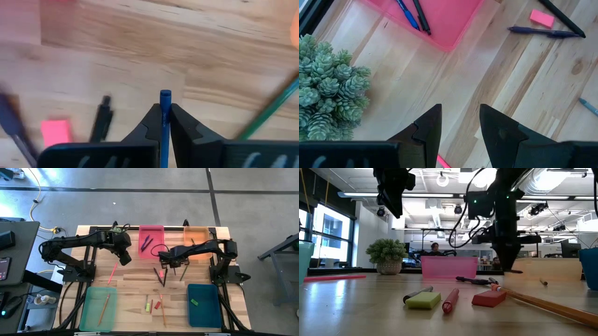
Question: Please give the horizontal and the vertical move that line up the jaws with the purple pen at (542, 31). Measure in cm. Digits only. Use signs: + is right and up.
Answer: 17, 5

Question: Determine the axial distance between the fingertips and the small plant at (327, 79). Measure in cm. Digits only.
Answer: 6

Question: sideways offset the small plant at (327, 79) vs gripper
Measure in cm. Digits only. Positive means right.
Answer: -15

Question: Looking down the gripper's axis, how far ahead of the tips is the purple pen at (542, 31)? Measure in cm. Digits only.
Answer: 22

